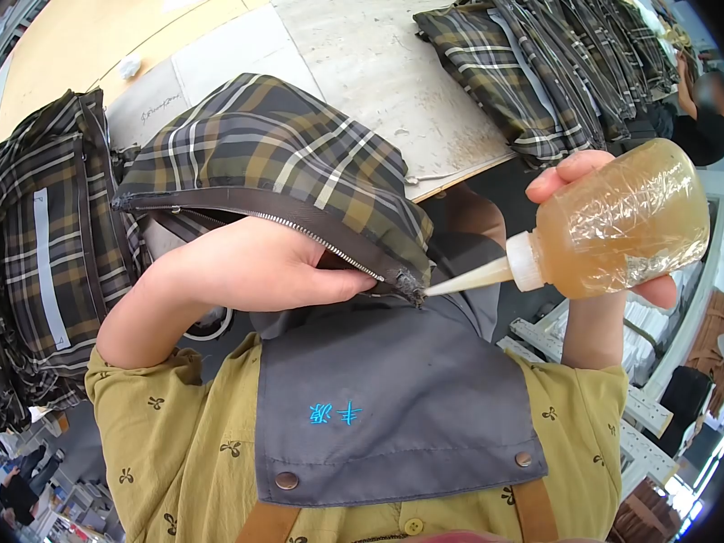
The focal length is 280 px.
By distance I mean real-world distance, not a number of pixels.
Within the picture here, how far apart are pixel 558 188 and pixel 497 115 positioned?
20.8 centimetres

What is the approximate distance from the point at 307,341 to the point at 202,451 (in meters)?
0.138

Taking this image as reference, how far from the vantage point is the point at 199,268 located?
134mm

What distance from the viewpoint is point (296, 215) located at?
0.146 m

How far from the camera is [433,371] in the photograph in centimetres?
22.9

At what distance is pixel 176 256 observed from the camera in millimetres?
144

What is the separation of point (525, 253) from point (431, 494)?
14.7 cm

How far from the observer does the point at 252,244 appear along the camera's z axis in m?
0.138

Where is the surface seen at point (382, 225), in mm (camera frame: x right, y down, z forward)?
(12, -27, 166)

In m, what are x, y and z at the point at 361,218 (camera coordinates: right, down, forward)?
(0.000, -0.030, 0.159)

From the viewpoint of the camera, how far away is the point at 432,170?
0.317 meters

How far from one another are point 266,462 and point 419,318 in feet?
0.588

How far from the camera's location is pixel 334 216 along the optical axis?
0.494 feet

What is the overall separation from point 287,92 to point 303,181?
15.0 cm

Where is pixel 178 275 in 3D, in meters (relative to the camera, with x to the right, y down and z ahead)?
(-0.105, 0.003, 0.136)

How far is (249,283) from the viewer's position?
13.8 centimetres

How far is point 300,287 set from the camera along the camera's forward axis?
0.149 meters
